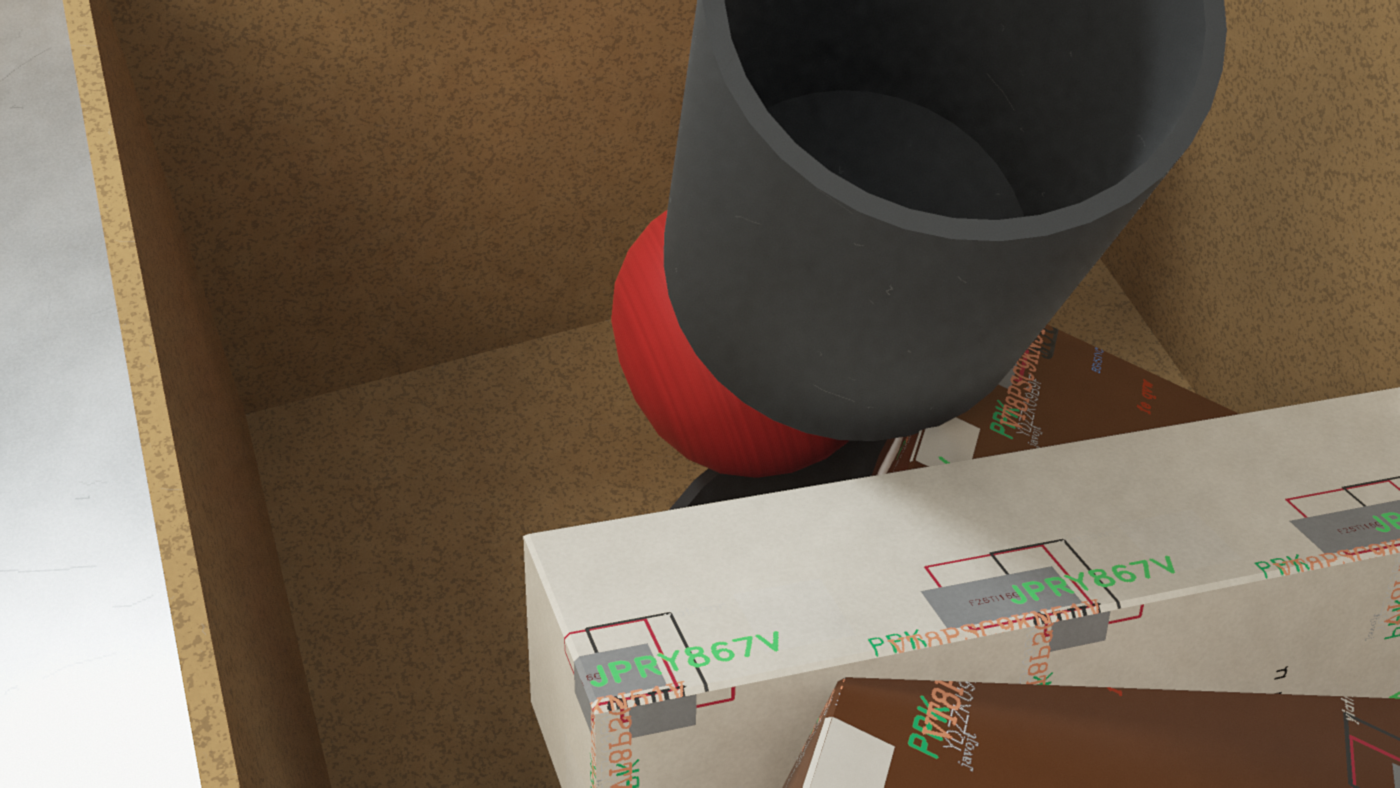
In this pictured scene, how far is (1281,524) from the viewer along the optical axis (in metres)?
0.277

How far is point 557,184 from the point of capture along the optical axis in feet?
1.432

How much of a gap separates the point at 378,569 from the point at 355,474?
32mm

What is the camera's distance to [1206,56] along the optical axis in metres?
0.229

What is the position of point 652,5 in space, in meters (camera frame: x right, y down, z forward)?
(-0.012, -0.094, 0.404)

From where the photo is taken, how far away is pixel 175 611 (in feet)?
0.734

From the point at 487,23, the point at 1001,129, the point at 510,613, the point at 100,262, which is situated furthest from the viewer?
the point at 100,262

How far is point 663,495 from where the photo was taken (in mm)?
442

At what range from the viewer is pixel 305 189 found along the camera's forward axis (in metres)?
0.409

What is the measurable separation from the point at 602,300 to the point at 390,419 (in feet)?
0.225

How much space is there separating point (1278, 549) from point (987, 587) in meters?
0.050

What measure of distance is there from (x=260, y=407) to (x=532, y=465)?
0.258 ft

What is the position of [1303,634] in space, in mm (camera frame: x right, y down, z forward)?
(99, 40, 275)

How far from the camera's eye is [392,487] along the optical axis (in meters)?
0.444

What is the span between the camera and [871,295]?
241 mm

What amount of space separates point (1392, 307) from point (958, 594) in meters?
0.167

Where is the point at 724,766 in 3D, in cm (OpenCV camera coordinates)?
(0.4, 5.5, 24.8)

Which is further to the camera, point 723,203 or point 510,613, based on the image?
point 510,613

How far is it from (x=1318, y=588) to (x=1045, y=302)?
0.222 ft

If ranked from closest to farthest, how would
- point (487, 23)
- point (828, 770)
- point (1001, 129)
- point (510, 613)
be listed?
point (828, 770), point (1001, 129), point (487, 23), point (510, 613)

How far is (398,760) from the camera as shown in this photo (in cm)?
39.3

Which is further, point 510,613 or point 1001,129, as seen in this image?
point 510,613

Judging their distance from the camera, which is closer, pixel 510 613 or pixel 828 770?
pixel 828 770
